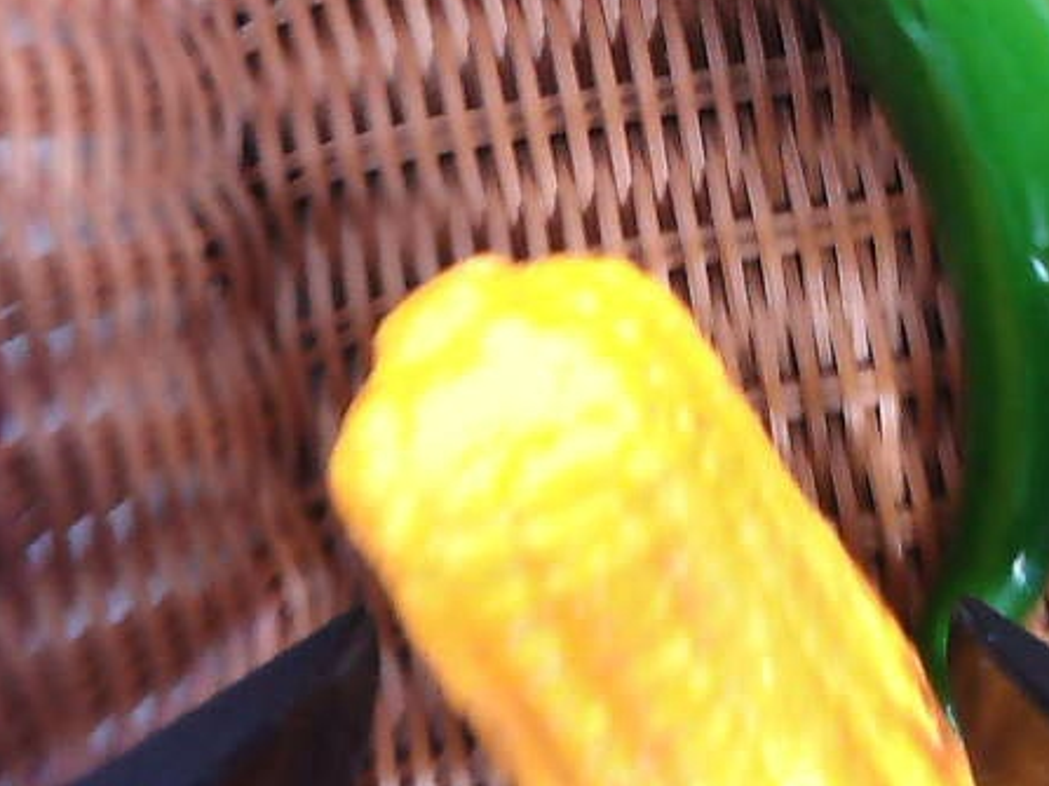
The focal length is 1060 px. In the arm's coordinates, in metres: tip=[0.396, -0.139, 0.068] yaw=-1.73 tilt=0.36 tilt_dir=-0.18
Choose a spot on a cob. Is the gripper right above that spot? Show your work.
Cob: pixel (651, 705)
Where the gripper would land: (675, 632)
Offset right in the image ~ -0.002 m
Offset up in the image ~ -0.003 m
Image right, in the arm's axes = (cos(yaw), sin(yaw)) = (cos(-1.73), sin(-1.73)) = (-0.159, -0.987)
Image up, in the arm's axes = (-sin(yaw), cos(yaw)) = (0.987, -0.159)
Move = offset right * image right + offset up * image up = -0.002 * (-0.159, -0.987) + (-0.003) * (0.987, -0.159) = (-0.003, 0.002) m
Goal = tip + move = (0.396, -0.139) + (-0.003, 0.002) = (0.393, -0.137) m
Length of the move = sqrt((-0.003)**2 + 0.002**2) = 0.004 m
Lined up (within 0.02 m)? 0.004 < 0.02, so yes
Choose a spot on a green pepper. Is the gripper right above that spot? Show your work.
Green pepper: pixel (979, 212)
Where the gripper would land: (675, 632)
Offset right in the image ~ 0.039 m
Offset up in the image ~ 0.050 m
Image right, in the arm's axes = (cos(yaw), sin(yaw)) = (cos(-1.73), sin(-1.73)) = (-0.159, -0.987)
Image up, in the arm's axes = (-sin(yaw), cos(yaw)) = (0.987, -0.159)
Move = offset right * image right + offset up * image up = 0.039 * (-0.159, -0.987) + 0.050 * (0.987, -0.159) = (0.043, -0.046) m
Goal = tip + move = (0.396, -0.139) + (0.043, -0.046) = (0.439, -0.185) m
Length of the move = sqrt(0.043**2 + (-0.046)**2) = 0.063 m
Lined up (within 0.02 m)? 0.063 >= 0.02, so no
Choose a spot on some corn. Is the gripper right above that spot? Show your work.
Corn: pixel (662, 622)
Where the gripper would land: (675, 632)
Offset right in the image ~ -0.002 m
Offset up in the image ~ 0.005 m
Image right, in the arm's axes = (cos(yaw), sin(yaw)) = (cos(-1.73), sin(-1.73)) = (-0.159, -0.987)
Image up, in the arm's axes = (-sin(yaw), cos(yaw)) = (0.987, -0.159)
Move = offset right * image right + offset up * image up = -0.002 * (-0.159, -0.987) + 0.005 * (0.987, -0.159) = (0.005, 0.001) m
Goal = tip + move = (0.396, -0.139) + (0.005, 0.001) = (0.401, -0.138) m
Length of the move = sqrt(0.005**2 + 0.001**2) = 0.005 m
Lined up (within 0.02 m)? 0.005 < 0.02, so yes
